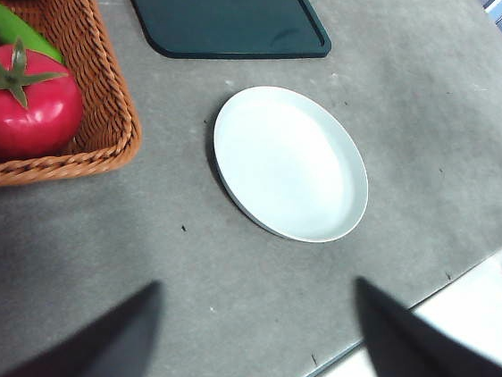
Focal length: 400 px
* **the tomato forward separation from the gripper tips along the gripper's axis:** 0.143 metres
* **the wicker basket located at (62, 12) lateral offset from jaws:** Left by 0.167 metres
* **fingertip plane to the wicker basket:** 0.271 metres
* **left-right and up-down from the gripper's centerline to the tomato:** Left by 0.157 metres, up by 0.019 metres
